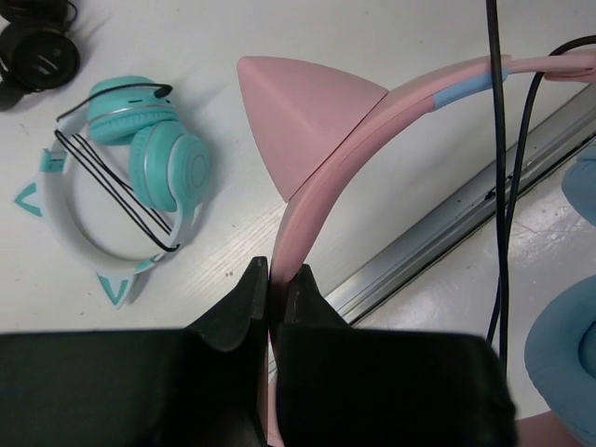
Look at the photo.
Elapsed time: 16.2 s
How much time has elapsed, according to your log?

16.2 seconds

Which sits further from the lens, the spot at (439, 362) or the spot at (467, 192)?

The spot at (467, 192).

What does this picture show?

It shows a gripper holding a pink cat-ear headband above a pale surface where a white and turquoise pair of cat-ear headphones lies.

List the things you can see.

I can see a pink cat-ear headband, blue ear cushions, white and turquoise headphones, black cables, a black object, a metal strip and my gripper.

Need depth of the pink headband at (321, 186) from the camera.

11.3 cm.

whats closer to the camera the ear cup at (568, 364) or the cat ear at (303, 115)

The cat ear.

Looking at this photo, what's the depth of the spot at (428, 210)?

37.1 cm.

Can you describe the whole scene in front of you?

My dark gripper is closed around a pink headband with a pointed cat ear, and part of a blue ear cushion shows at the right edge. On the pale surface behind it lies a white and turquoise pair of cat-ear headphones with its black cable bundled up. A black object sits in the top left corner, and a metal strip runs diagonally across the surface.

